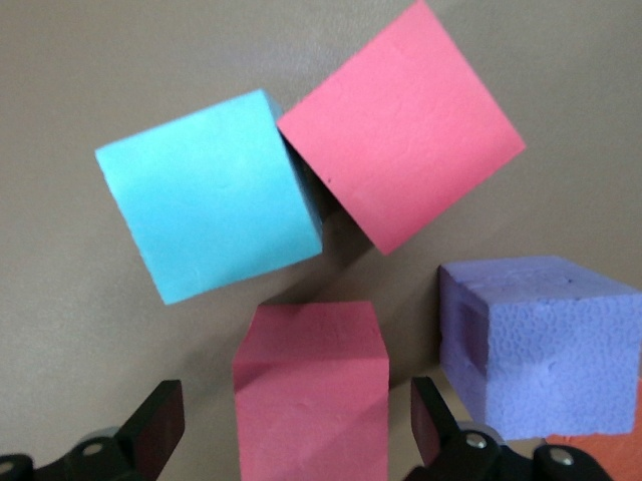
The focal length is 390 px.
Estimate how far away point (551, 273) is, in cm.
16.9
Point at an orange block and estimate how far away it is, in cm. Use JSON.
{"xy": [618, 453], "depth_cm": 18.1}
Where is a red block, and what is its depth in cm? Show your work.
Position in the image: (311, 366)
Edge pixels: (235, 391), (387, 391)
Span in the image = 387 - 235 = 152 px
Physical span ≈ 5.6 cm
Depth = focal length × physical span / span in the image = 390 × 5.6 / 152 = 14.4 cm
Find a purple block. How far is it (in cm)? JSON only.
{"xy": [543, 333], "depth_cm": 13.8}
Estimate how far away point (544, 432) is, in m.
0.146
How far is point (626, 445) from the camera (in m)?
0.181
